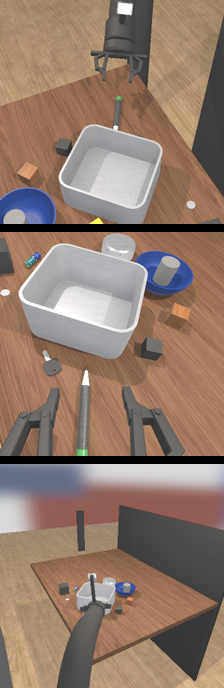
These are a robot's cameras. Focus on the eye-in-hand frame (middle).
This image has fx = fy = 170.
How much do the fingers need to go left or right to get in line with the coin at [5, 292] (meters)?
0.172 meters to the left.
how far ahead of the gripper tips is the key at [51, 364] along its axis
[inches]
Roughly 4.6 inches.
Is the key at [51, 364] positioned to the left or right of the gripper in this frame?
Left.
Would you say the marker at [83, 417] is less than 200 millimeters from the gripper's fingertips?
Yep.
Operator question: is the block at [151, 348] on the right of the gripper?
Yep.
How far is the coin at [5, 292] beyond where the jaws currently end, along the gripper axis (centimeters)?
Roughly 25.9 centimeters.
